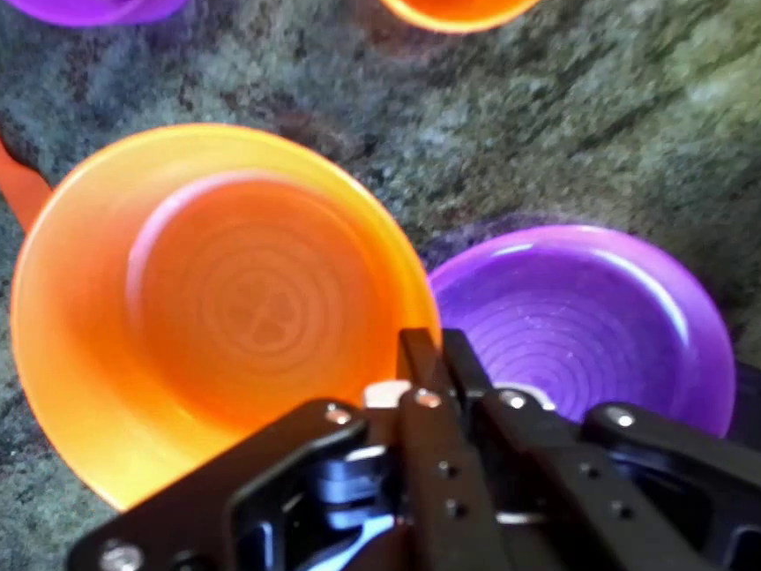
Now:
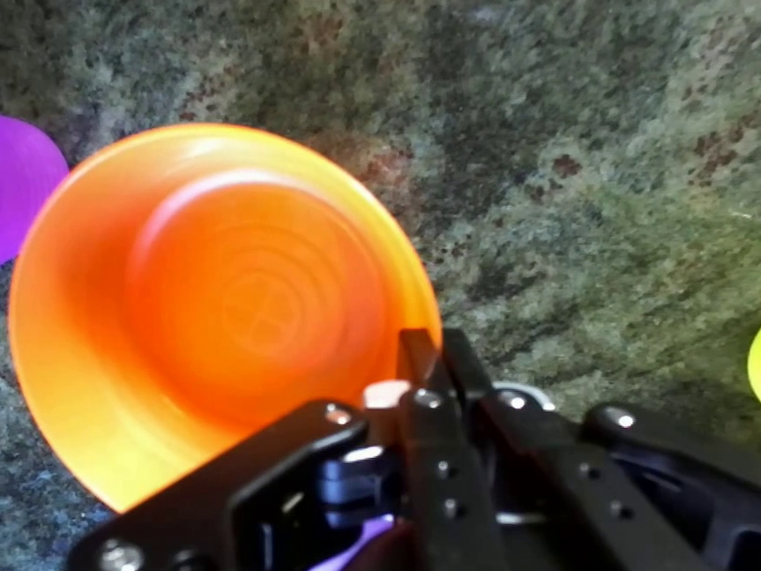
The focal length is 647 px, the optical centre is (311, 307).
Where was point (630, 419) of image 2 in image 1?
on the gripper
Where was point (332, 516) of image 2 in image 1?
moved
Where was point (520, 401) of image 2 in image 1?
on the gripper
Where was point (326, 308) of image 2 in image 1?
moved
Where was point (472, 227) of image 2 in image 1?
out of view
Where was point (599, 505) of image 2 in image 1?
on the gripper
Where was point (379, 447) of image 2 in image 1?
moved
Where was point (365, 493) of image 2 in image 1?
moved
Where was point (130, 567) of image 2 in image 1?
on the gripper
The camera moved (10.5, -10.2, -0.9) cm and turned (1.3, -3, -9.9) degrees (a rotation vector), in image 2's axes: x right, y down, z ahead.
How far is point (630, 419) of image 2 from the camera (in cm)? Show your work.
In image 1: it moves with the camera, so can't triangulate
Depth ≈ 11.8 cm
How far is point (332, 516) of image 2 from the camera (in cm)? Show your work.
In image 1: it moved, so can't triangulate
Depth ≈ 12.3 cm
